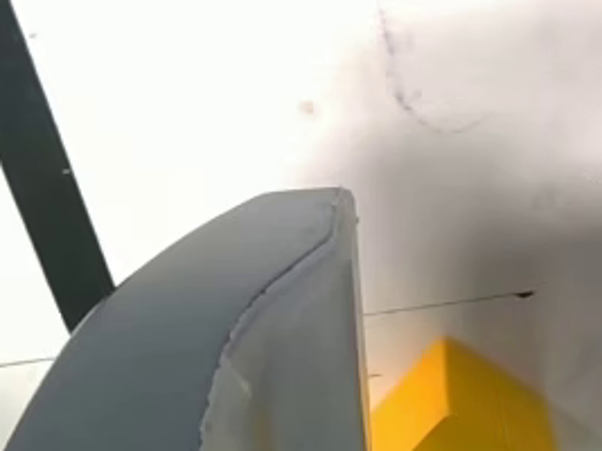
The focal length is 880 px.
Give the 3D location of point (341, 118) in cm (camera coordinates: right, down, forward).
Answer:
(1.1, -2.8, 23.5)

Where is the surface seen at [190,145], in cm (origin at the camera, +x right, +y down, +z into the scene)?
(-3.0, -2.1, 24.3)

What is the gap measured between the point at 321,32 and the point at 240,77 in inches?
0.96

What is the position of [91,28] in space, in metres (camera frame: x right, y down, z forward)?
(-0.054, -0.051, 0.233)

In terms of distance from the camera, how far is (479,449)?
0.224 meters

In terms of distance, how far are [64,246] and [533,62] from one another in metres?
0.141

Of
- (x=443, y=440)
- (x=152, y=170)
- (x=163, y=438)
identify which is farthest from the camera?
(x=152, y=170)

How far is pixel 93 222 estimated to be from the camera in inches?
10.04

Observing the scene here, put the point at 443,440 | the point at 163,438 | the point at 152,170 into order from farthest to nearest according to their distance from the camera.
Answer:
1. the point at 152,170
2. the point at 443,440
3. the point at 163,438

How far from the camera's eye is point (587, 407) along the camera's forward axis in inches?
10.27

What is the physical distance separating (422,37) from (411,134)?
0.026 meters

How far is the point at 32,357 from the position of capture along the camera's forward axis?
0.907 feet

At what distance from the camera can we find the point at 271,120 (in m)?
0.237

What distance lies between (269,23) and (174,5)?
24 millimetres

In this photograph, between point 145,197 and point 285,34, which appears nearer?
point 285,34

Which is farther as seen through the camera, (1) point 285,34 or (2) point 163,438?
(1) point 285,34

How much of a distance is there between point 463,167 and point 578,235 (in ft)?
0.124

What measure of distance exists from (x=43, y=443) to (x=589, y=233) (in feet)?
0.623

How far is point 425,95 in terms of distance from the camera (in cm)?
23.0

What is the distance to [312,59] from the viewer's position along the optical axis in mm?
229

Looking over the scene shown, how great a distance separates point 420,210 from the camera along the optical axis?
242 millimetres

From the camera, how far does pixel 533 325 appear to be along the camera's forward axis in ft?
0.827
